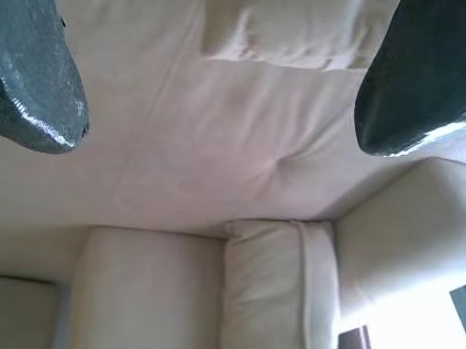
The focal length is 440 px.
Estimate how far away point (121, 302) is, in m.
0.943
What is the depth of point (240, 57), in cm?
44.2
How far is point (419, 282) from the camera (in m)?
0.939
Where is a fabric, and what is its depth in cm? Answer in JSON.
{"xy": [280, 295], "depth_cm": 94.7}
